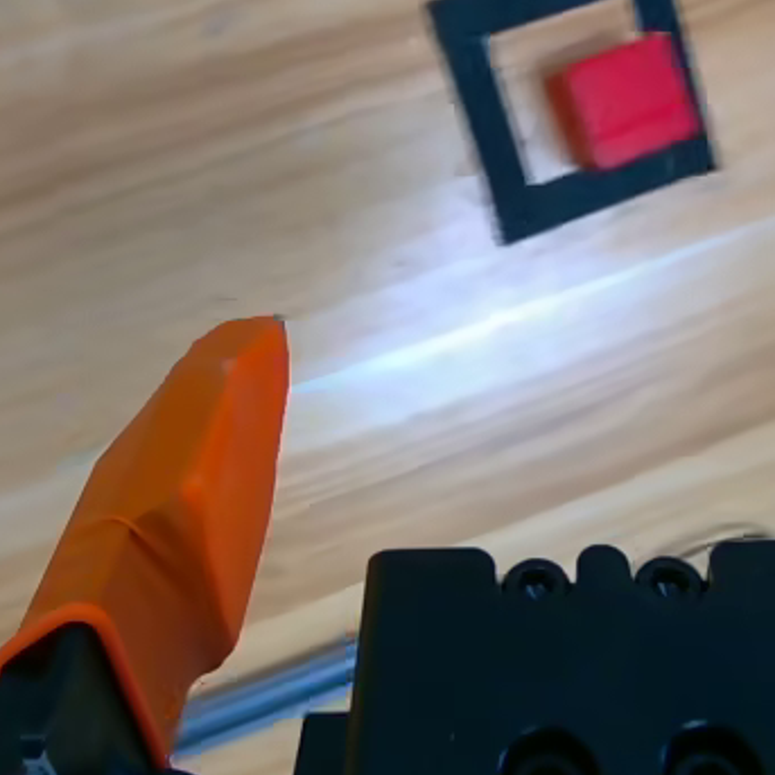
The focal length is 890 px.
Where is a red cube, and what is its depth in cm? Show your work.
Location: (622, 102)
Endpoints: (605, 53), (645, 154)
Size in pixels = √((645 - 605)² + (154 - 53)²) = 109 px
True size ≈ 4.0 cm
Distance from the camera = focal length × true size / size in pixels = 890 × 4.0 / 109 = 32.7 cm
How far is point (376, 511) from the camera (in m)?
0.38
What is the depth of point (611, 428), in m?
0.39
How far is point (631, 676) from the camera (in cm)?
6.9
